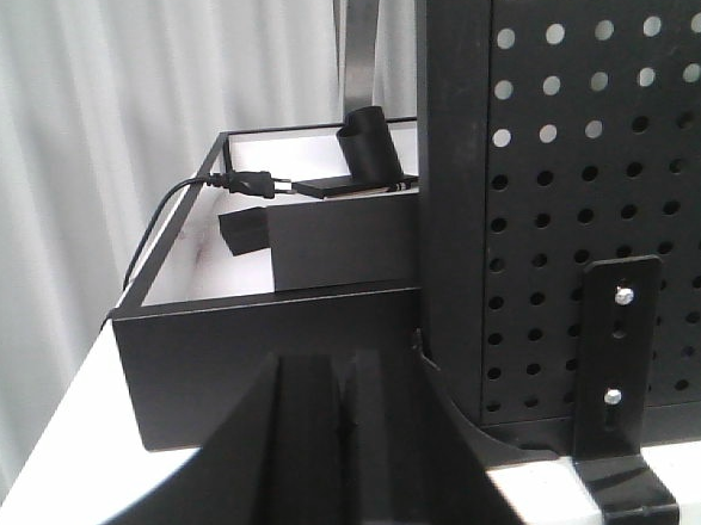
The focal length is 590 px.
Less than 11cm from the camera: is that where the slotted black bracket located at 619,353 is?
No
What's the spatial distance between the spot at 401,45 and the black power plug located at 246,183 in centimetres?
55.0cm
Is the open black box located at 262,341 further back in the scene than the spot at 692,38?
Yes
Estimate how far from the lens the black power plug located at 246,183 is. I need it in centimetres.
45.4cm
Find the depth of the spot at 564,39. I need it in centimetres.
19.0cm
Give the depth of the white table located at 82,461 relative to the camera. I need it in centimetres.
28.2cm
